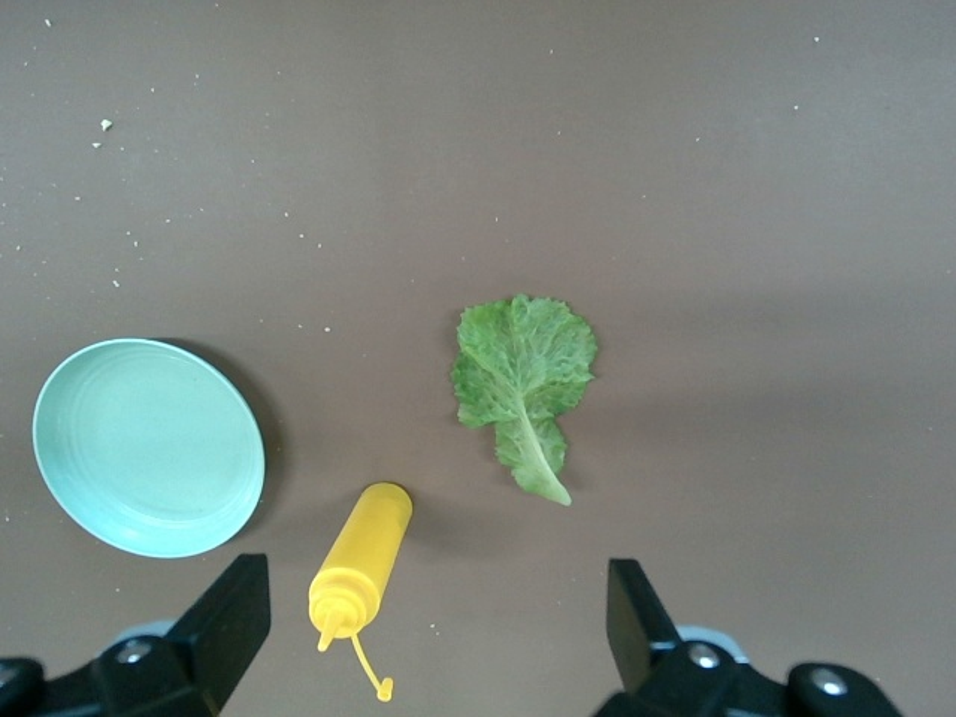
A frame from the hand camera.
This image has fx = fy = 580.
If one person said the lettuce leaf is left of the yellow squeeze bottle located at x=347, y=590 and another said the yellow squeeze bottle located at x=347, y=590 is left of the lettuce leaf, which claim would be right, the second claim or the first claim?

the second claim

Scanning the image like a line of Arabic text, which would you come to first, the lettuce leaf or the yellow squeeze bottle located at x=347, y=590?

the lettuce leaf

